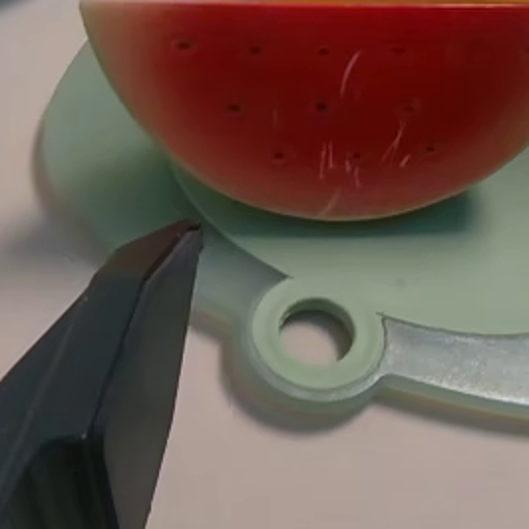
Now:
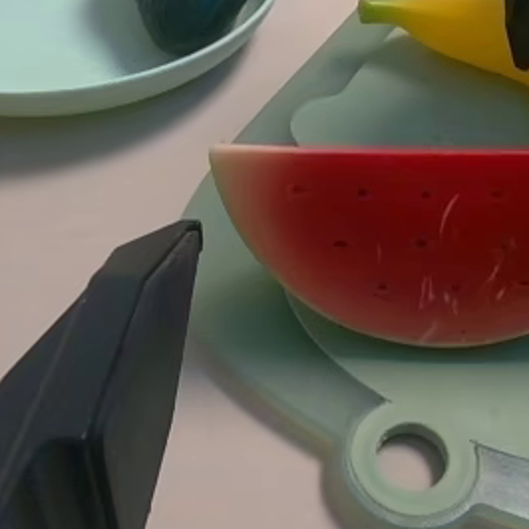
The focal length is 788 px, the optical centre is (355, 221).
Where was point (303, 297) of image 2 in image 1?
[194, 169]
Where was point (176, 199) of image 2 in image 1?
[49, 76]
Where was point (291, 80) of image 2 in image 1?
out of view
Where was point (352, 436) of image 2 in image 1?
[253, 315]
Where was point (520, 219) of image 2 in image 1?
[424, 78]
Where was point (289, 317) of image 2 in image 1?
[179, 196]
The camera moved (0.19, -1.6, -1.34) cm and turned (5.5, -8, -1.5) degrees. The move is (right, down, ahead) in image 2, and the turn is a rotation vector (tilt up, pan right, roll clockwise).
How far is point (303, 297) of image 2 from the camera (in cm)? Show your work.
Same point in image 1: (194, 169)
Lens distortion: small
Corrected for the turn = (194, 169) rotated by (-5.5, 8, 1.5) degrees = (307, 242)
Shift in y = 242 - 297 = -55 px
Pixels from centre = 242 - 221 = 21 px
Depth = (focal length × move down - pixels from centre × move ahead) / shift = (788 × (-1.6) - 21 × (-1.34)) / (-55) = (-1260.8 - (-28.14)) / (-55) = -1232.66 / (-55) = 22.4 cm
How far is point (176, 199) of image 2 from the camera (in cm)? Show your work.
Same point in image 1: (49, 76)
Lens distortion: small
Corrected for the turn = (49, 76) rotated by (-5.5, 8, 1.5) degrees = (176, 151)
Shift in y = 151 - 199 = -48 px
Pixels from centre = 151 - 221 = -70 px
Depth = (focal length × move down - pixels from centre × move ahead) / shift = (788 × (-1.6) - (-70) × (-1.34)) / (-48) = (-1260.8 - 93.8) / (-48) = -1354.6 / (-48) = 28.2 cm
